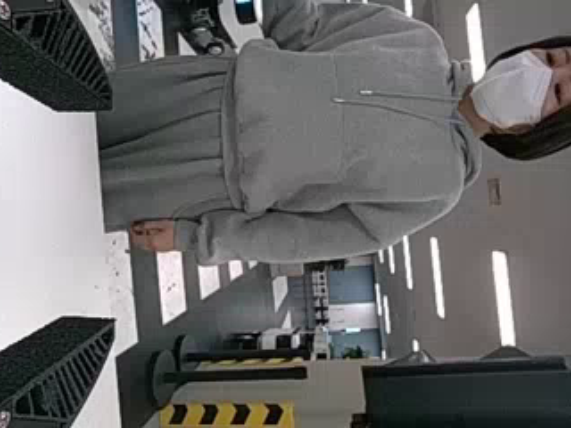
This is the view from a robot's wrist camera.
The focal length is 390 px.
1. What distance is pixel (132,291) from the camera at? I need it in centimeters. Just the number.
207.2
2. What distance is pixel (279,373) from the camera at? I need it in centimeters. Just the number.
217.2
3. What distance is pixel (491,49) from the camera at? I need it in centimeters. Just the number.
364.6
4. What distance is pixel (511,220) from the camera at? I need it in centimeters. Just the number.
357.0
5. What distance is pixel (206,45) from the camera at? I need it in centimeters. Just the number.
385.2
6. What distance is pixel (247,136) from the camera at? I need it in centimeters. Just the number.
70.9
